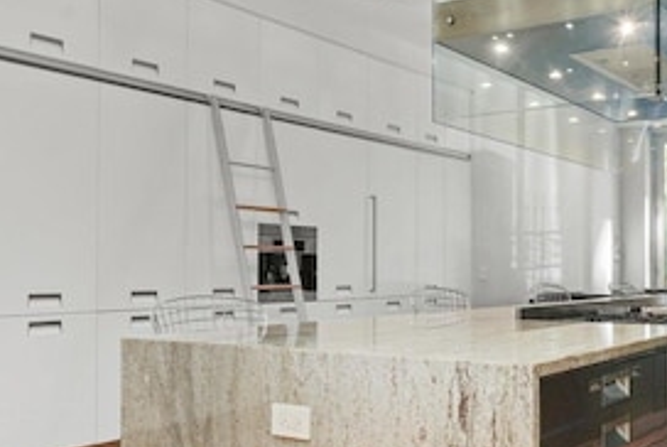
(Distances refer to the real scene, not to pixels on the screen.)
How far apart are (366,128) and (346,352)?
4657 mm

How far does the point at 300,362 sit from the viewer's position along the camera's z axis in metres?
1.89

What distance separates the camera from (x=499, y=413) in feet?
5.13

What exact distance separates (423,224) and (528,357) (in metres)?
5.20

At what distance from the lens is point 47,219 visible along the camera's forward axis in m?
4.50

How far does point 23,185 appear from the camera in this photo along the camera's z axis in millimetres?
4421

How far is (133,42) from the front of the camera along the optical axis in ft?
16.2

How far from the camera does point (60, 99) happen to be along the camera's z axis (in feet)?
15.1

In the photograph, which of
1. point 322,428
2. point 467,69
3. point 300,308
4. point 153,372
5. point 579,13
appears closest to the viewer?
point 322,428

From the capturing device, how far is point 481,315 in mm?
3177

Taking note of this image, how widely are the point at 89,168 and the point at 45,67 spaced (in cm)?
54

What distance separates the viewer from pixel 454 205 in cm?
723

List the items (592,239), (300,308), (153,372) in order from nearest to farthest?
(153,372)
(300,308)
(592,239)

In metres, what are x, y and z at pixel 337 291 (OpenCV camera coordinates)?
(0.04, 0.49, 5.96)

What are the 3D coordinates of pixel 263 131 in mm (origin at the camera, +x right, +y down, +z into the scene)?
(-421, -575, 5542)

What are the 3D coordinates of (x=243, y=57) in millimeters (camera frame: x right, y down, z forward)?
(-535, -1030, 5529)

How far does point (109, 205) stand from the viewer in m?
4.76

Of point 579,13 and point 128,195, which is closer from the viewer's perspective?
point 579,13

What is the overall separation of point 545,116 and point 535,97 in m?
0.16

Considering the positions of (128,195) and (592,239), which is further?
(592,239)

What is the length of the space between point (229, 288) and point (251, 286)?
14 centimetres

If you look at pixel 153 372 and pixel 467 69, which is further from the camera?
pixel 467 69

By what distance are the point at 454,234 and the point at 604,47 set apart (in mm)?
4271
